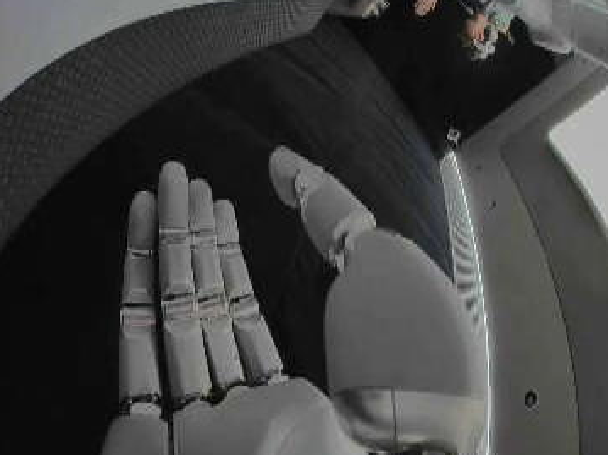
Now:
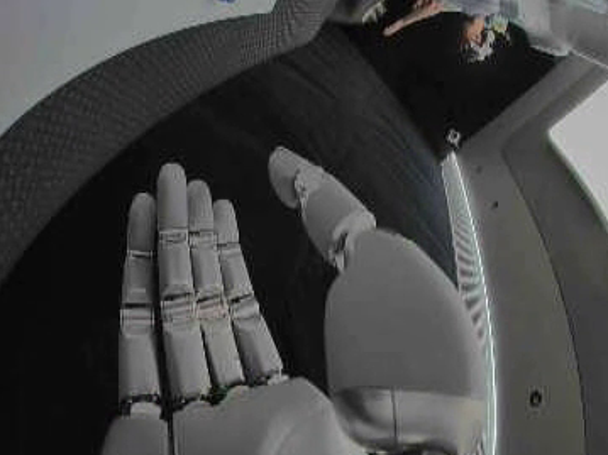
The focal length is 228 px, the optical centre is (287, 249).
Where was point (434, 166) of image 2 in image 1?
[433, 164]
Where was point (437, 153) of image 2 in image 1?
[437, 150]
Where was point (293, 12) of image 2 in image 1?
[293, 0]
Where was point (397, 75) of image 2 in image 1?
[398, 71]
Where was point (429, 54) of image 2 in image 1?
[430, 52]
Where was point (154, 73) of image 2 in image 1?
[150, 53]
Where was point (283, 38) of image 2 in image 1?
[283, 25]
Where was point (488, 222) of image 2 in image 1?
[486, 221]
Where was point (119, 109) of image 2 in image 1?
[113, 87]
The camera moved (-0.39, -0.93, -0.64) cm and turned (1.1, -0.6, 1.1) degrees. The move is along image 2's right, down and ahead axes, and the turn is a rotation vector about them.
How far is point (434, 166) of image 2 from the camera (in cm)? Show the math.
In image 1: (433, 164)
Lens distortion: too large to triangulate
Depth ≈ 232.5 cm
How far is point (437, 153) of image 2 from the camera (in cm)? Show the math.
In image 1: (437, 150)
Lens distortion: too large to triangulate
Depth ≈ 256.5 cm
